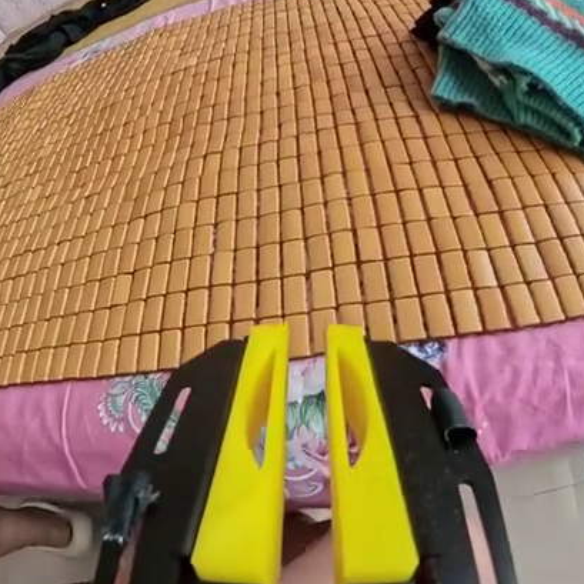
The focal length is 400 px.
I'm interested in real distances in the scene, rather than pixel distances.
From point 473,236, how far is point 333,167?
0.161 m

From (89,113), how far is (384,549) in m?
0.787

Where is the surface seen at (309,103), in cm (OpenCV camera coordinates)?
(2.0, -24.0, 48.1)

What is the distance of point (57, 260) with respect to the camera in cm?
45.0

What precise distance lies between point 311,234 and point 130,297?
191 mm

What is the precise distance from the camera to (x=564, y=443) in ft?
0.867

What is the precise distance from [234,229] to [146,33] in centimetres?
70.9

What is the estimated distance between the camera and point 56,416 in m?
0.345

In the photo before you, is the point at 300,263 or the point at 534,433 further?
the point at 300,263

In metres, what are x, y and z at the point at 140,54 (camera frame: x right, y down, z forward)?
(-0.311, -0.488, 0.715)

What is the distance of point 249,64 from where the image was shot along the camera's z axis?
1.879 ft

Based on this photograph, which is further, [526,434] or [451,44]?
[451,44]

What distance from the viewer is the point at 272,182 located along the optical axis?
1.371 feet

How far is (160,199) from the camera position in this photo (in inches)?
17.70

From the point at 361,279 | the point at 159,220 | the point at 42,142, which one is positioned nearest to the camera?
the point at 361,279

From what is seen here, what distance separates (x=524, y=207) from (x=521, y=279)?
0.079 meters

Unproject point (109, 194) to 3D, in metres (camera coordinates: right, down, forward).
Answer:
(-0.242, -0.131, 0.494)

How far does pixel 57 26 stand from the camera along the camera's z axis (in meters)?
0.914

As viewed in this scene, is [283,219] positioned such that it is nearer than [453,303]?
No

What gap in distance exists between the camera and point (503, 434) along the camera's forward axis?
0.874ft

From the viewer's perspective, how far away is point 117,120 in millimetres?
589

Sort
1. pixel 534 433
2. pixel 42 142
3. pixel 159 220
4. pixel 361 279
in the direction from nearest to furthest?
pixel 534 433 < pixel 361 279 < pixel 159 220 < pixel 42 142

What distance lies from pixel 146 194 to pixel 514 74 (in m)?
0.435
